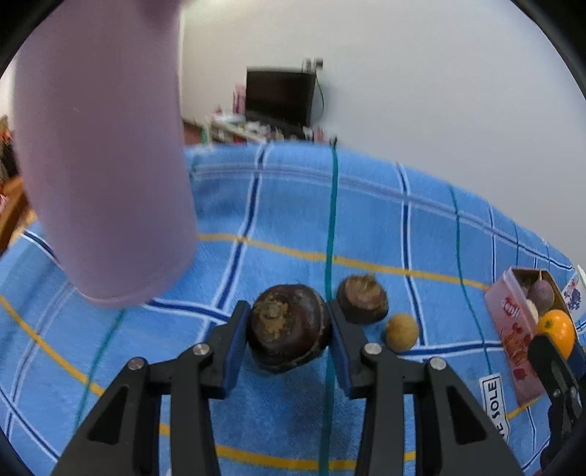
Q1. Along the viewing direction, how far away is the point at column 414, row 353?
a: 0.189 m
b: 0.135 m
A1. b

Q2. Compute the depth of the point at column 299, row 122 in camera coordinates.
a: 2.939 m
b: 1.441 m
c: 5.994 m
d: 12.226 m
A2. b

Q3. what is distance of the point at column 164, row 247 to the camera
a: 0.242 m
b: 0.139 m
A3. b

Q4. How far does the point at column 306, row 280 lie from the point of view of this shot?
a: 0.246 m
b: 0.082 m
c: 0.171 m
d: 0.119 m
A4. c

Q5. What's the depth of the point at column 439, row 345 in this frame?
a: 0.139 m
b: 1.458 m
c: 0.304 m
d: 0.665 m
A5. a

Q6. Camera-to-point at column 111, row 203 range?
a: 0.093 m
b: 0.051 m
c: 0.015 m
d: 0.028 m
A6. a

